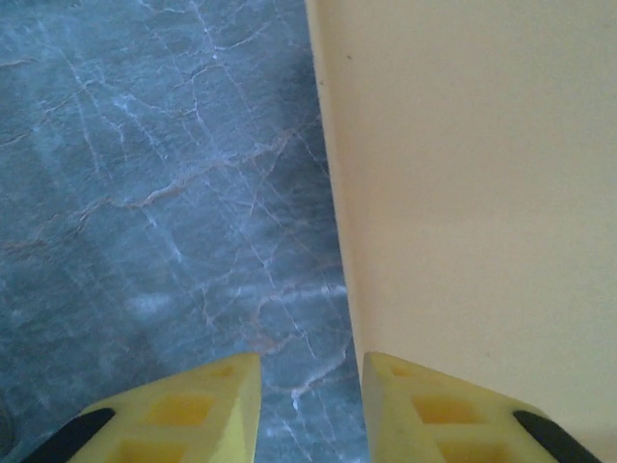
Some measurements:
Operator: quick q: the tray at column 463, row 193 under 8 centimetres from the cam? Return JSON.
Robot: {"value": false}
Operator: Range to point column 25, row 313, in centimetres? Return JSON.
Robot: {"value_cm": 15.5}
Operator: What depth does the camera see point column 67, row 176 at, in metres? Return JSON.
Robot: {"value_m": 0.133}
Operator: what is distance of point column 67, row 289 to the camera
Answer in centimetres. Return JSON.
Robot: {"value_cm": 14.9}
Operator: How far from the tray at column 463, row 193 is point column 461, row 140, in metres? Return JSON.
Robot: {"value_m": 0.017}
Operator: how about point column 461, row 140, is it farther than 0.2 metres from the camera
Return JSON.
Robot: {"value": false}
